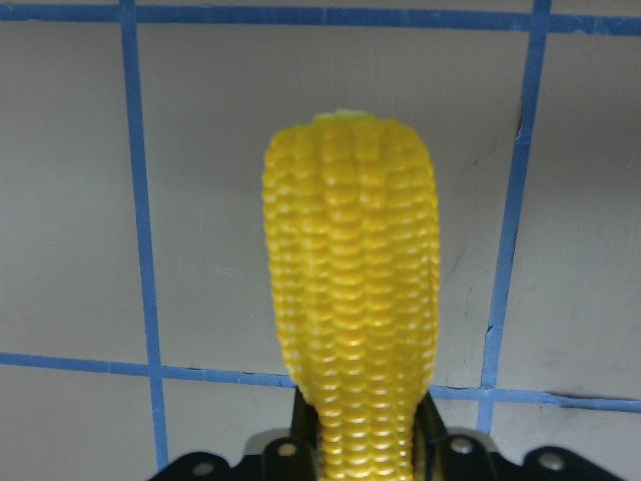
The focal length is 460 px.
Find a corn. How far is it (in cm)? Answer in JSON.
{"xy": [351, 209], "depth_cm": 12.2}
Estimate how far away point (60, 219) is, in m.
0.311
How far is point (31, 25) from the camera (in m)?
0.278
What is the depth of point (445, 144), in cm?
28.0
